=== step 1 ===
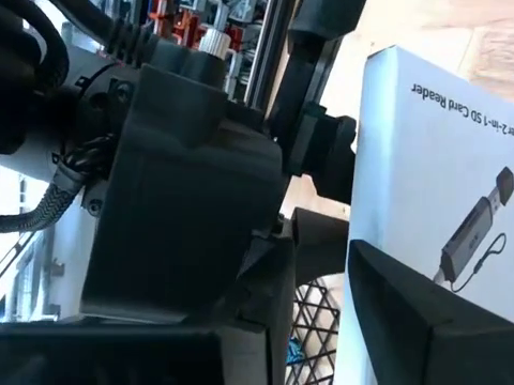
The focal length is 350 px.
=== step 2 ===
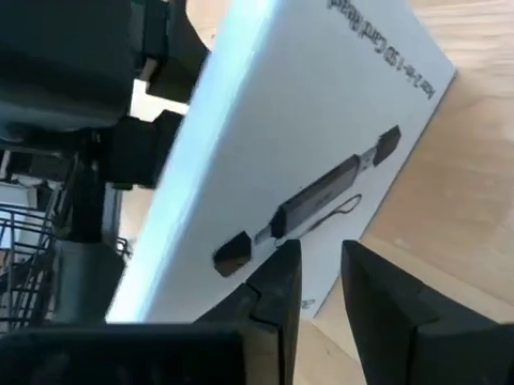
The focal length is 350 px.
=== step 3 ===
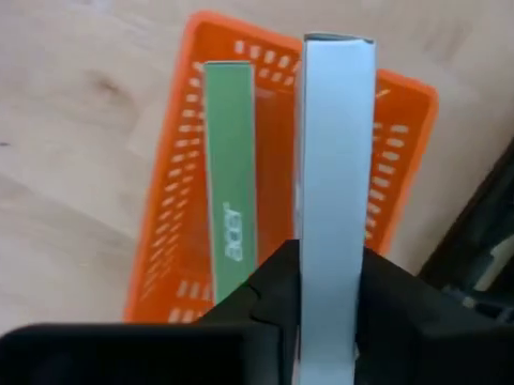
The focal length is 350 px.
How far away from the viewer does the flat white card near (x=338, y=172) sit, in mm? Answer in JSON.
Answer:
{"answer_mm": 73}
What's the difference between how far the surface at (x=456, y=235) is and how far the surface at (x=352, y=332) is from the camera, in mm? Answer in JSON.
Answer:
{"answer_mm": 136}
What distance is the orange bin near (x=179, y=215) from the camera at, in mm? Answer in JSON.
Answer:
{"answer_mm": 196}
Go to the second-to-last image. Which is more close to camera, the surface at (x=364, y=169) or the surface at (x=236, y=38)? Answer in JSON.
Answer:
{"answer": "surface at (x=236, y=38)"}
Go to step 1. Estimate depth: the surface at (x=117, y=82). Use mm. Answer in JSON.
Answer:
{"answer_mm": 125}
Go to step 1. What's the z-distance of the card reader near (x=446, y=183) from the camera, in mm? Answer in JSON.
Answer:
{"answer_mm": 119}
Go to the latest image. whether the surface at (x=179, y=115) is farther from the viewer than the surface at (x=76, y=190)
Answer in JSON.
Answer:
{"answer": false}
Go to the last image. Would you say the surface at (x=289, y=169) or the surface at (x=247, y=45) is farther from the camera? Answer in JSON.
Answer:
{"answer": "surface at (x=289, y=169)"}
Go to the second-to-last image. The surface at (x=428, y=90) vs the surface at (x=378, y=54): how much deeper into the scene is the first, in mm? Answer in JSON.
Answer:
{"answer_mm": 23}
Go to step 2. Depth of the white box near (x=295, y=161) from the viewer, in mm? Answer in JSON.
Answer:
{"answer_mm": 92}
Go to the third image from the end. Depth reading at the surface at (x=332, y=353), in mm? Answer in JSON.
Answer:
{"answer_mm": 277}
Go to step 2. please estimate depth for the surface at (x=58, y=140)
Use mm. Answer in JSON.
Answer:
{"answer_mm": 126}
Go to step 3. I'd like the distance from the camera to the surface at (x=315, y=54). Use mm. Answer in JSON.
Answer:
{"answer_mm": 68}
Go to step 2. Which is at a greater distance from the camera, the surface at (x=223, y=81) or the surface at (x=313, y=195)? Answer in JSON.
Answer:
{"answer": "surface at (x=313, y=195)"}
